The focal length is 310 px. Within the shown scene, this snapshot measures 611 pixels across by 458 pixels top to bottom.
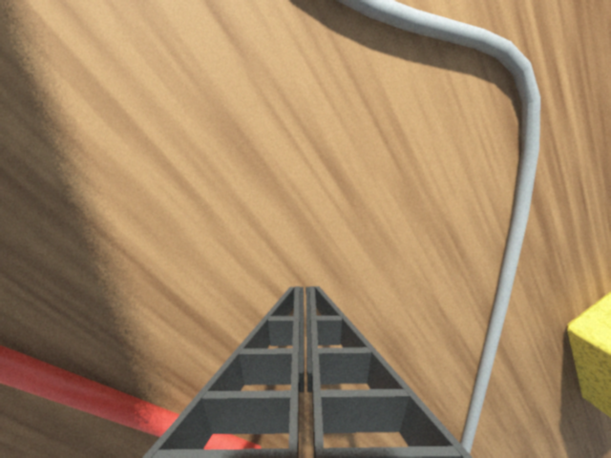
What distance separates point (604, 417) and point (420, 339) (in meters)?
0.188

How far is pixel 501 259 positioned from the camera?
13.0 centimetres

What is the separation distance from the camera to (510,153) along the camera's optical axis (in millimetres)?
113

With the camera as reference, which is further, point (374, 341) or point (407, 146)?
point (374, 341)

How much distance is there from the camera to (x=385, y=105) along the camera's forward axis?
9.4 cm

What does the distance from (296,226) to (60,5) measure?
7.6 centimetres

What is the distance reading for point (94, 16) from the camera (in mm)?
68

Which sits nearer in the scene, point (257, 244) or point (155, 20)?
point (155, 20)

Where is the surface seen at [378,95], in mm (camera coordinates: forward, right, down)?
(92, 22, -40)

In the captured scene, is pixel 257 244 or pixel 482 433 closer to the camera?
pixel 257 244

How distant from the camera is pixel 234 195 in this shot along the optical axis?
90 mm

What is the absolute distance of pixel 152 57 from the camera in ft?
0.242

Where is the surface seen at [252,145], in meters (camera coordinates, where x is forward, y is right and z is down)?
(0.087, -0.015, -0.023)

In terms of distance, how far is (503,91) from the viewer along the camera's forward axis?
10.4 centimetres

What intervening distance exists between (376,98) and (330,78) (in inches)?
0.61

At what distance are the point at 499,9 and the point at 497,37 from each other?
11mm

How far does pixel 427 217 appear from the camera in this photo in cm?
11.2
